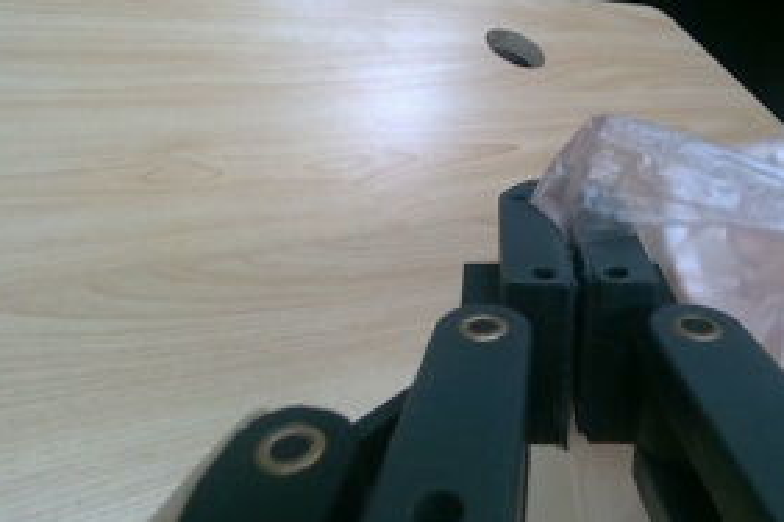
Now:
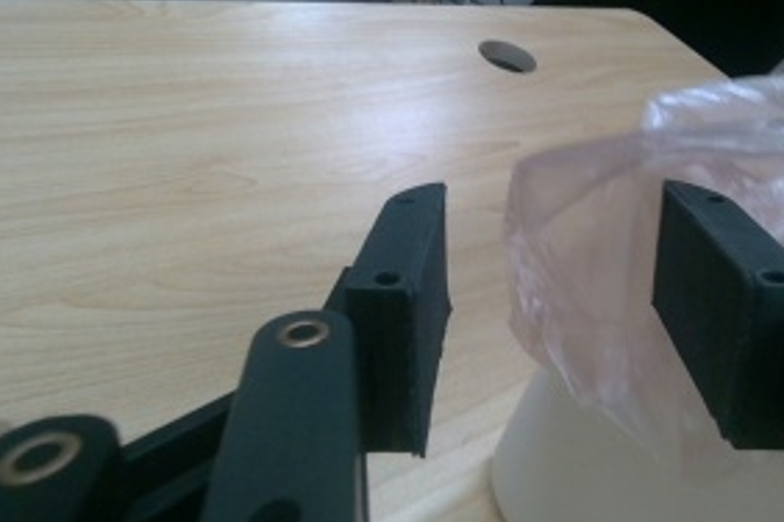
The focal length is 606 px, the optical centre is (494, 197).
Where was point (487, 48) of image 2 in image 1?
[494, 37]
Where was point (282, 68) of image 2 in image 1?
[267, 42]
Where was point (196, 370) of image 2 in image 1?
[124, 395]
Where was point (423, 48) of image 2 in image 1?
[426, 32]
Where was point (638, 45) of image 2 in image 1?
[654, 47]
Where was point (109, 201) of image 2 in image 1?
[51, 185]
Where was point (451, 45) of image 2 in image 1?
[456, 31]
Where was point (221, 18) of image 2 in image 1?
out of view
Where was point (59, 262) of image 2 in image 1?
out of view
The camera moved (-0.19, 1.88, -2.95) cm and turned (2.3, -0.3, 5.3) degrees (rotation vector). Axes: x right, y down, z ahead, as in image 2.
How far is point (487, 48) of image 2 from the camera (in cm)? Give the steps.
In image 1: (494, 37)
Lens distortion: small
Corrected for the turn = (494, 37) rotated by (-2.3, 0.3, -5.3) degrees = (484, 63)
Disparity in y = 63 − 48 = 15 px
Pixels from centre = 63 − 197 = -134 px
Depth = (focal length × move down − pixels from centre × move ahead) / disparity = (606 × 1.88 − (-134) × (-2.95)) / 15 = (1139.28 − 395.3) / 15 = 743.98 / 15 = 49.6 cm
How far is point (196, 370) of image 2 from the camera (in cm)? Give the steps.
In image 1: (124, 395)
Lens distortion: small
Corrected for the turn = (124, 395) rotated by (-2.3, 0.3, -5.3) degrees = (144, 455)
Disparity in y = 455 − 370 = 85 px
Pixels from centre = 455 − 197 = 258 px
Depth = (focal length × move down − pixels from centre × move ahead) / disparity = (606 × 1.88 − 258 × (-2.95)) / 85 = (1139.28 − (-761.1)) / 85 = 1900.38 / 85 = 22.4 cm
